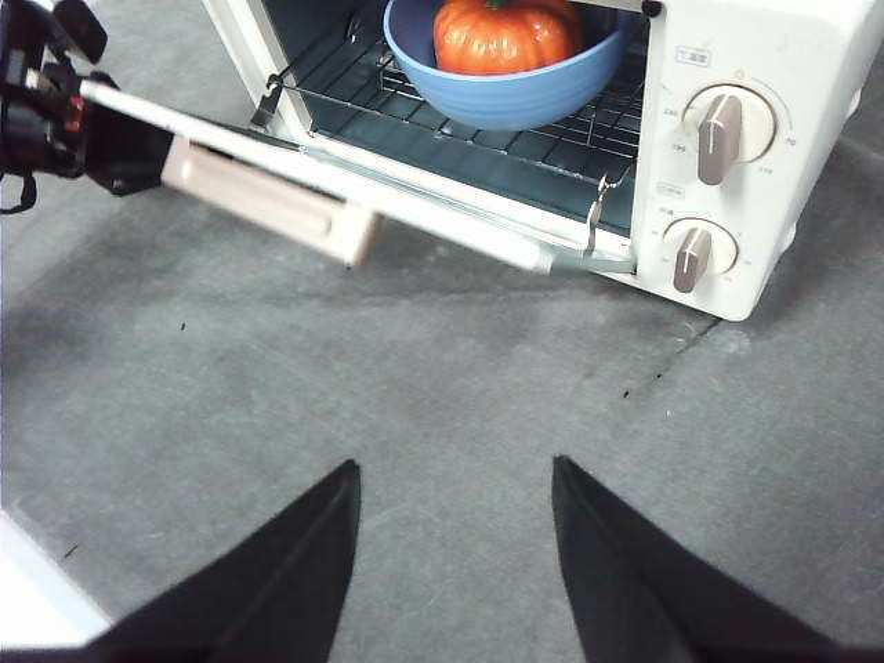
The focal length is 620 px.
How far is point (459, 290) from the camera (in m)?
0.425
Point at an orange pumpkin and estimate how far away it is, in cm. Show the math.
Location: (479, 35)
Endpoints: (434, 37), (582, 37)
Size in the image = 582 - 434 = 148 px
Actual size ~ 8.1 cm
Depth = focal length * actual size / size in the image = 620 * 8.1 / 148 = 33.9 cm
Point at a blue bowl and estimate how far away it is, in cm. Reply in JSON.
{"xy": [526, 100], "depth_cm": 32.1}
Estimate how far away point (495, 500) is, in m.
0.340
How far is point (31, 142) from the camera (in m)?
0.363
